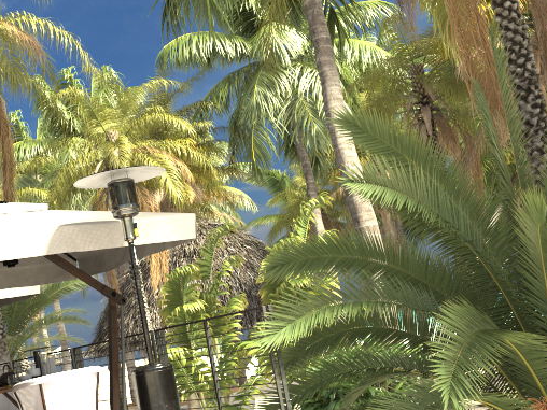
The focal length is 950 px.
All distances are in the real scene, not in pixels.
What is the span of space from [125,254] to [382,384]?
252 inches

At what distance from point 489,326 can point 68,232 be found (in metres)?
3.20

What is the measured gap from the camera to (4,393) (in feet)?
25.4

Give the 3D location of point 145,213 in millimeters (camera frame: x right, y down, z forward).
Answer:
(-1077, 72, 8014)

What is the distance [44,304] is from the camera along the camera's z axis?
21.6m

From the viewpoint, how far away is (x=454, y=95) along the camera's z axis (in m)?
22.4

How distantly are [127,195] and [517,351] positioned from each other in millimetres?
3108

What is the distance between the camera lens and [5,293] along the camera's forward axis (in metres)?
10.4

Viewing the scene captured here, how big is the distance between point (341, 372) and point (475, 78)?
12.2 ft

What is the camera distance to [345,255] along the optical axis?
8582mm

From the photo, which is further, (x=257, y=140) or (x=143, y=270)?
(x=257, y=140)

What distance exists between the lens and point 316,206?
677 inches

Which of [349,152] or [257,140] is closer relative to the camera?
[349,152]

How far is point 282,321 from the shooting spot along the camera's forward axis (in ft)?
23.7

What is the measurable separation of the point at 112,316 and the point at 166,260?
16145mm

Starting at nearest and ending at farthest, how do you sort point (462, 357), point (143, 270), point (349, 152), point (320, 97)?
point (462, 357) → point (349, 152) → point (143, 270) → point (320, 97)

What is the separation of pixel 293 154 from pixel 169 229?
2800 centimetres

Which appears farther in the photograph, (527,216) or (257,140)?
(257,140)

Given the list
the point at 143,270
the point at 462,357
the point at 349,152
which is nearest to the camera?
the point at 462,357

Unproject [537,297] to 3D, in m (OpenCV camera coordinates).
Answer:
(2.21, 0.77, 8.11)

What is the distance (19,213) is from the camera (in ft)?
26.1

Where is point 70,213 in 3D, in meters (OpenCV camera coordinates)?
(-1.72, 0.07, 8.04)

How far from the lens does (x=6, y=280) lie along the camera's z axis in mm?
9411
